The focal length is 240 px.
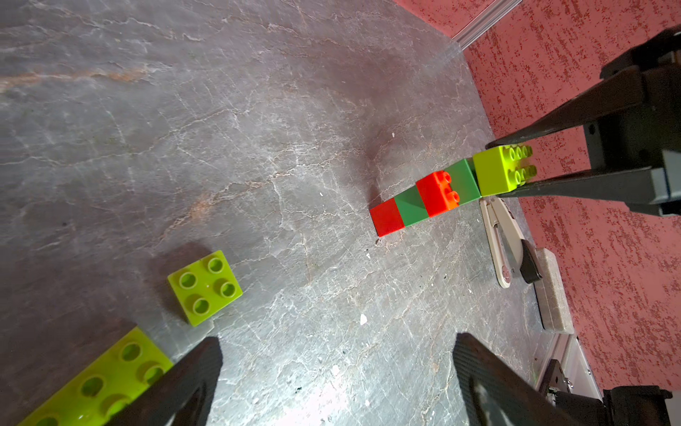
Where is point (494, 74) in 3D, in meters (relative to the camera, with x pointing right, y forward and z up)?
(0.433, 0.659, 0.352)

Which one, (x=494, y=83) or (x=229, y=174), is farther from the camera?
(x=494, y=83)

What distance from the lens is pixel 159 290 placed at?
0.15 m

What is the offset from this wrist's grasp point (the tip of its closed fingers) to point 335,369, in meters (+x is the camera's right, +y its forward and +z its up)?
(-0.003, 0.105, -0.074)

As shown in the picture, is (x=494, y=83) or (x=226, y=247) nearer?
(x=226, y=247)

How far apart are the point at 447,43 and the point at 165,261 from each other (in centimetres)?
74.4

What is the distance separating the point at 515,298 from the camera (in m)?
0.45

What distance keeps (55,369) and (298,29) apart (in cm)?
33.9

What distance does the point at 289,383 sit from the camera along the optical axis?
0.580 ft

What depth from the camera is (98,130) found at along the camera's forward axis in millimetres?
150

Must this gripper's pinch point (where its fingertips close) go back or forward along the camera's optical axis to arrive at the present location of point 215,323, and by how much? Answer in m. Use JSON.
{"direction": "forward", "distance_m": 0.064}

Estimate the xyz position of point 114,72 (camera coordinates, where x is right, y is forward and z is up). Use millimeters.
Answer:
(-153, 164, 89)

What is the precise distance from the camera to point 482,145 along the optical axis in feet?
1.85

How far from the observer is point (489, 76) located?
670mm

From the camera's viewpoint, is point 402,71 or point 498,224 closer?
point 402,71

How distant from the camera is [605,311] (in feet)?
1.84

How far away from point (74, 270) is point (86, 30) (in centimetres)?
15.0

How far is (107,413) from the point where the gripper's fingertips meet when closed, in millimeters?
112

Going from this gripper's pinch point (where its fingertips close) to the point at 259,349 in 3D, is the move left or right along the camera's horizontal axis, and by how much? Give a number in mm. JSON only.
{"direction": "left", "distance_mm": 56}

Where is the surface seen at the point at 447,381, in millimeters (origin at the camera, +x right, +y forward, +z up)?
(128, 278, -186)

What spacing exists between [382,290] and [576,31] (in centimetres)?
72.4

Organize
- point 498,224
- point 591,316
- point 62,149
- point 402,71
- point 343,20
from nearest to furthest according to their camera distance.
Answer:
point 62,149
point 343,20
point 402,71
point 498,224
point 591,316

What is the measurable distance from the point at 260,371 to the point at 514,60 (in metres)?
0.84

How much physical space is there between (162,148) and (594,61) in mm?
815

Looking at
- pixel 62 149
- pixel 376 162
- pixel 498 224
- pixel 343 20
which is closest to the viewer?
pixel 62 149

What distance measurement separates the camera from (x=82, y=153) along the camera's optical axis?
0.14 m

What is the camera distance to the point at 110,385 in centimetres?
11.2
